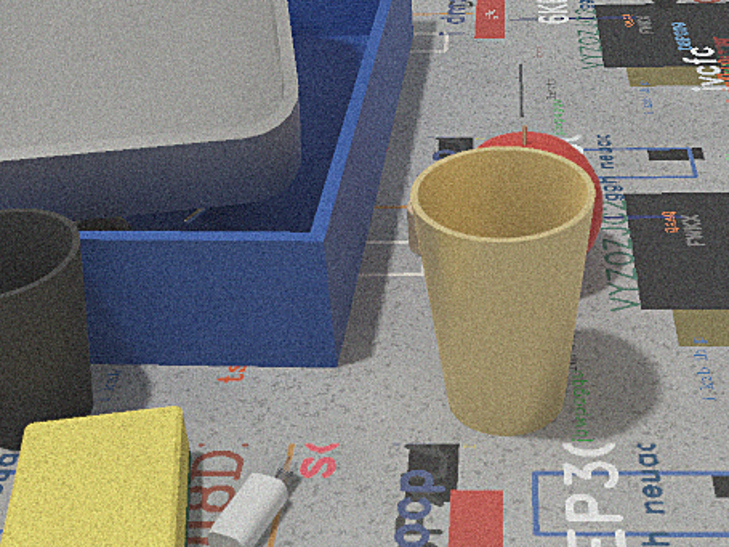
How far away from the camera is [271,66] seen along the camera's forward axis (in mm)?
715

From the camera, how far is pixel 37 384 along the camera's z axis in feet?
1.85

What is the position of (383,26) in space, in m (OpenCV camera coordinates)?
(0.012, -0.155, 0.774)

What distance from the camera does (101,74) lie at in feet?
2.33

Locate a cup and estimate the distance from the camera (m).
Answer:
(505, 281), 0.508 m

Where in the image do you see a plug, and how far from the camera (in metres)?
(252, 509), 0.525 metres

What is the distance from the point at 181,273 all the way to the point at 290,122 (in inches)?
3.88

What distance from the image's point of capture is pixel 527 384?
1.797 ft

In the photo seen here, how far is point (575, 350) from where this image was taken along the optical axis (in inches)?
24.20

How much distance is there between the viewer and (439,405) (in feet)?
1.93

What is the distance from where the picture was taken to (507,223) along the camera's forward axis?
0.57 m

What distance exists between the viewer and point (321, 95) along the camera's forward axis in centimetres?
86.1

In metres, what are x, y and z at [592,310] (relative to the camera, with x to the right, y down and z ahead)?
(0.118, 0.019, 0.641)

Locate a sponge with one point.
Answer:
(95, 536)
